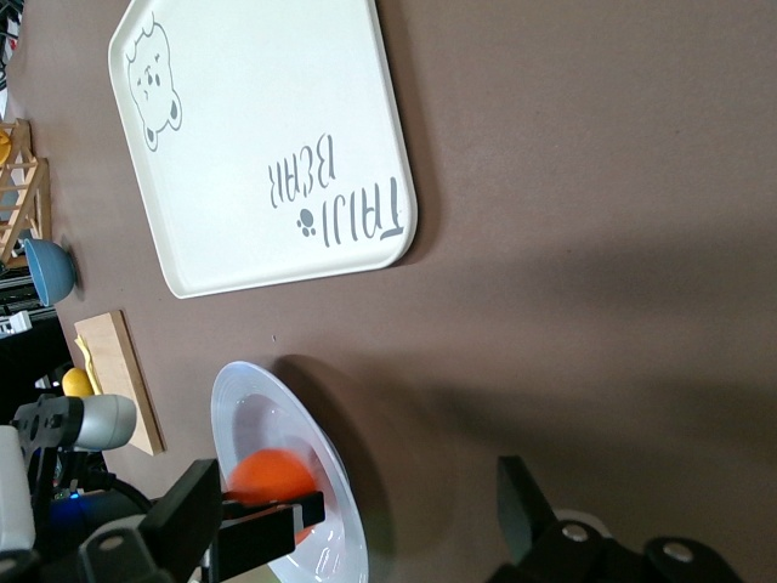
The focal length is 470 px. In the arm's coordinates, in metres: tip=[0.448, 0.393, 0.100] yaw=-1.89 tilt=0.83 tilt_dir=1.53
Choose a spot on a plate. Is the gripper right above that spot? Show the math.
Plate: at (257, 413)
Where the gripper would land: (517, 368)
Error right in the image ≈ -0.235 m
Error up in the image ≈ -0.121 m
Image right, in the arm's axes = (cos(yaw), sin(yaw)) = (cos(-1.89), sin(-1.89)) = (-0.314, -0.949)
Image up, in the arm's axes = (-sin(yaw), cos(yaw)) = (0.949, -0.314)
Move = error right × image right + error up × image up = -0.235 × (-0.314, -0.949) + (-0.121) × (0.949, -0.314) = (-0.041, 0.261) m
Target = tip + move = (0.448, 0.393) + (-0.041, 0.261) = (0.407, 0.654) m
Distance to move = √((-0.041)² + 0.261²) = 0.264 m
Lined up (within 0.02 m)? 0.264 ≥ 0.02, so no
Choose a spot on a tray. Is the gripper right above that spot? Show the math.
Tray: at (257, 106)
Where the gripper would land: (517, 368)
Error right in the image ≈ -0.212 m
Error up in the image ≈ 0.131 m
Image right, in the arm's axes = (cos(yaw), sin(yaw)) = (cos(-1.89), sin(-1.89)) = (-0.314, -0.949)
Image up, in the arm's axes = (-sin(yaw), cos(yaw)) = (0.949, -0.314)
Move = error right × image right + error up × image up = -0.212 × (-0.314, -0.949) + 0.131 × (0.949, -0.314) = (0.191, 0.160) m
Target = tip + move = (0.448, 0.393) + (0.191, 0.160) = (0.639, 0.553) m
Distance to move = √(0.191² + 0.160²) = 0.249 m
Lined up (within 0.02 m)? 0.249 ≥ 0.02, so no
